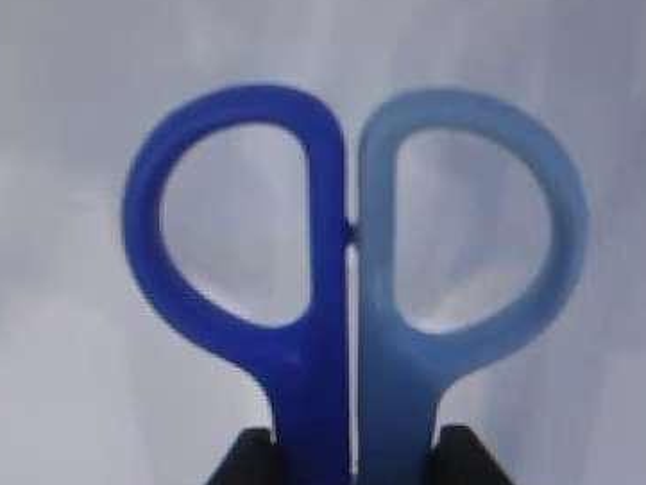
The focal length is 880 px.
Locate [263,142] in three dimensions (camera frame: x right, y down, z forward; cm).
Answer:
(-1.0, -1.6, 14.4)

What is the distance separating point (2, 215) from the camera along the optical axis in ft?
0.484

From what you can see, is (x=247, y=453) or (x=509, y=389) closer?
(x=247, y=453)

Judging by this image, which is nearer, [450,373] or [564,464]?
[450,373]

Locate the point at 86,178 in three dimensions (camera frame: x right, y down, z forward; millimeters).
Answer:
(-38, -10, 146)

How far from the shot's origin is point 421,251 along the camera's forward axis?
0.152m

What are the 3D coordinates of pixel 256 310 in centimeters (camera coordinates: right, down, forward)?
(-1.2, 1.2, 15.5)

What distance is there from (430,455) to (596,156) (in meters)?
0.065

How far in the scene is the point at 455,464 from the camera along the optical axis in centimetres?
10.2

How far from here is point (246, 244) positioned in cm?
15.1

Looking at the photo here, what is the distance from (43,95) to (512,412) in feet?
0.326

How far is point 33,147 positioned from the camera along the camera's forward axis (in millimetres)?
144

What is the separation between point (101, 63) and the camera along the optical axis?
13.9 cm

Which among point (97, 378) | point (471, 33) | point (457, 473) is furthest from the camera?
point (97, 378)

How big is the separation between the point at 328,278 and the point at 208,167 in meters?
0.049

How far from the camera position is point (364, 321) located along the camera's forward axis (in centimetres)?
10.6

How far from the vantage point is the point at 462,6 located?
137mm

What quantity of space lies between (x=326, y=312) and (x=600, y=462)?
90mm

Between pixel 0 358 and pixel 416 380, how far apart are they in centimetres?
8.4

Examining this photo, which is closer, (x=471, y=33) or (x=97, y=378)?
(x=471, y=33)

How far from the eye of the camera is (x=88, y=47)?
0.138 meters

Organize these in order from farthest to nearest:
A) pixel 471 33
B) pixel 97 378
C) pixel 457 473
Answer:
pixel 97 378 > pixel 471 33 > pixel 457 473

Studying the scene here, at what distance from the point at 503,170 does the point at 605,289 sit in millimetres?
30
